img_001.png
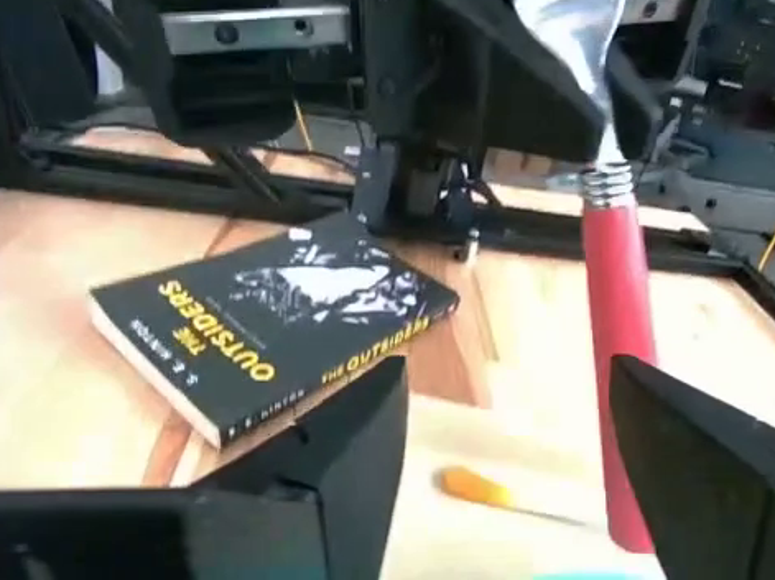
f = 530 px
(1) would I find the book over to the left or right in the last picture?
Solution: left
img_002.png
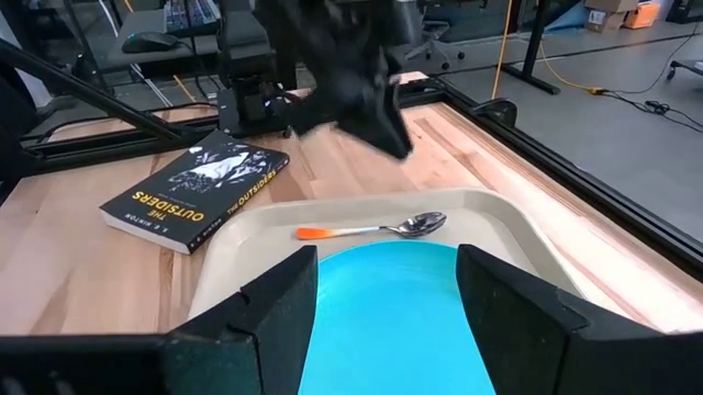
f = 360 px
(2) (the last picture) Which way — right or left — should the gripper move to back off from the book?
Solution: right
